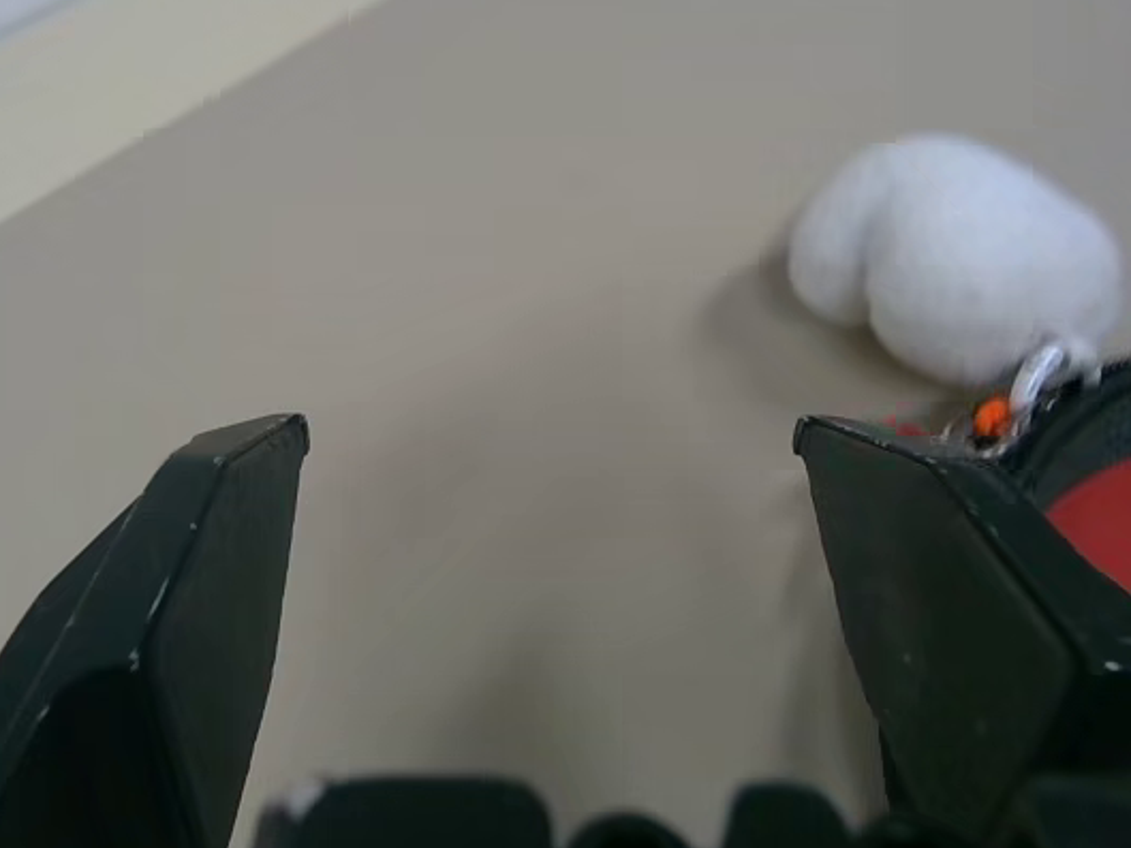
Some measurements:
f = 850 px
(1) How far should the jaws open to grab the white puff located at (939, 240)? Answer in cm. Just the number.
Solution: 6.2
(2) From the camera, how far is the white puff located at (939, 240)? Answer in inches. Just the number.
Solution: 6.5
